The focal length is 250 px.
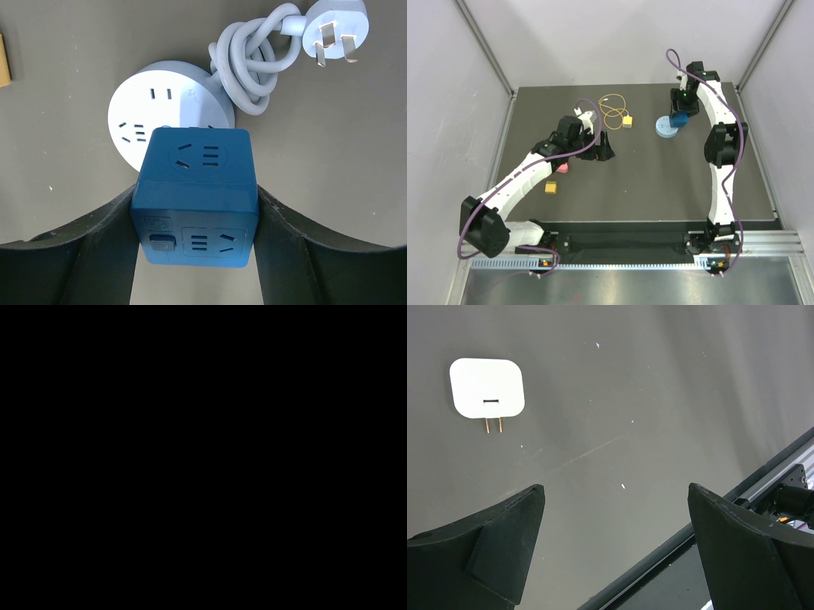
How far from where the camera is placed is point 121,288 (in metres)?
0.10

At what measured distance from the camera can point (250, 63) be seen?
0.17 m

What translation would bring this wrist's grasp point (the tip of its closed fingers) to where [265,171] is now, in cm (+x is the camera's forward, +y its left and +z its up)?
(8.4, -6.2, 0.5)

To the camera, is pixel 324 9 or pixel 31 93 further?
pixel 31 93

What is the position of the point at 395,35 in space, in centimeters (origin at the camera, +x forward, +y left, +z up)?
(16.4, -12.8, 7.9)

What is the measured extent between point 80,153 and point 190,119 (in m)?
0.14

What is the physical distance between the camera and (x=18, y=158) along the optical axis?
0.28m

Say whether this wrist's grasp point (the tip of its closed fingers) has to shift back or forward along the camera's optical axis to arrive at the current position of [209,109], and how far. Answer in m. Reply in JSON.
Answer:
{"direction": "forward", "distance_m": 0.027}

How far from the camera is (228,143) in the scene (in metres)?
0.14

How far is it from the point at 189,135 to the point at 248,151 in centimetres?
3.4

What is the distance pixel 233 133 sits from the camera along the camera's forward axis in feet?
0.46

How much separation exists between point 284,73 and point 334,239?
0.15 meters

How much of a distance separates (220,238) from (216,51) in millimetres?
116

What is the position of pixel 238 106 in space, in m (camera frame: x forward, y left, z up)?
(0.170, -0.024, 0.033)

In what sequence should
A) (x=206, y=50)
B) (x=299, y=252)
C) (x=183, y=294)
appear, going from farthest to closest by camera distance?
(x=183, y=294), (x=206, y=50), (x=299, y=252)

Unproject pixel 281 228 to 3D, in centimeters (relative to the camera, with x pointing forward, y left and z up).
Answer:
(8.8, -2.8, -2.6)

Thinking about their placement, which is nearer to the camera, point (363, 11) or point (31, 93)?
point (363, 11)

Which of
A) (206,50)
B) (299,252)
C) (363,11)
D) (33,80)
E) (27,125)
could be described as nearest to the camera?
(299,252)

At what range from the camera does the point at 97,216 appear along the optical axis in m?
0.09

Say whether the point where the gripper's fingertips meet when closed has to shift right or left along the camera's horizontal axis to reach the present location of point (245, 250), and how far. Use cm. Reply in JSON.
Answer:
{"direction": "right", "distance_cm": 2.4}

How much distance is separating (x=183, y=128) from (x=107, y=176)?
0.16 meters

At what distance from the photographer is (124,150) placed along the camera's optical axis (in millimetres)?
213

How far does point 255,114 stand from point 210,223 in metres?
0.10

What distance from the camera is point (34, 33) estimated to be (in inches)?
8.02

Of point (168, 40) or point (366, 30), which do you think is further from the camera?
point (168, 40)

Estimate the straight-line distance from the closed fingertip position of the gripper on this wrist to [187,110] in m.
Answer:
0.06

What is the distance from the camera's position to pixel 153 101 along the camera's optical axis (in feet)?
0.60
